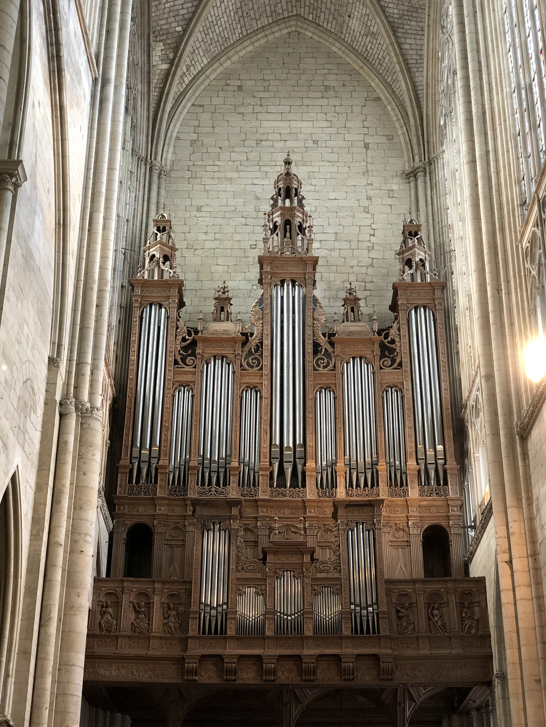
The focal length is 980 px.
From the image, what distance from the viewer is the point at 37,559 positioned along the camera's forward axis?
1267 centimetres

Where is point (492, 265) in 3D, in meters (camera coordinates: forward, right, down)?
(15.45, 3.47, -1.55)

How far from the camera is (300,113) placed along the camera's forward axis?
978 inches

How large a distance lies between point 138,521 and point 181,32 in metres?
13.1

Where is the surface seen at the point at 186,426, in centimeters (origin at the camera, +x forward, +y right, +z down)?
(1876, -167, 121)

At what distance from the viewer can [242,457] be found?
729 inches

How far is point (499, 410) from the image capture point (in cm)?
1448

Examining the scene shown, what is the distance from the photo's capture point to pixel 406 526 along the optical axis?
1791 cm

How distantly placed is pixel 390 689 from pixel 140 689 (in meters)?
3.98

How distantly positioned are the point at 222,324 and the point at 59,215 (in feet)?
20.1

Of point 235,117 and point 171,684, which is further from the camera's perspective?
point 235,117

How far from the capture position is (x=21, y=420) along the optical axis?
12.1m

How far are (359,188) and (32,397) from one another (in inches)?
515

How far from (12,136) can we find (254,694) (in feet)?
32.4

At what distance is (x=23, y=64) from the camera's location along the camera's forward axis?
38.3 ft

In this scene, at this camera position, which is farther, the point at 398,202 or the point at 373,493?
the point at 398,202

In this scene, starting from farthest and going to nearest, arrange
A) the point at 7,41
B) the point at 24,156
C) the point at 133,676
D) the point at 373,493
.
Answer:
the point at 373,493 → the point at 133,676 → the point at 24,156 → the point at 7,41

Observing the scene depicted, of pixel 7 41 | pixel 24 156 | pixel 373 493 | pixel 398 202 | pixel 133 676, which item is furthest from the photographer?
pixel 398 202

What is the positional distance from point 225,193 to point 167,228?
3008 mm

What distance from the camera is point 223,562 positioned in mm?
15533

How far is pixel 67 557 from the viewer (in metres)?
13.5

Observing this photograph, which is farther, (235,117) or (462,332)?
(235,117)

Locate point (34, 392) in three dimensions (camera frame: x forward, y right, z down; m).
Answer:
(12.92, -3.15, 0.39)
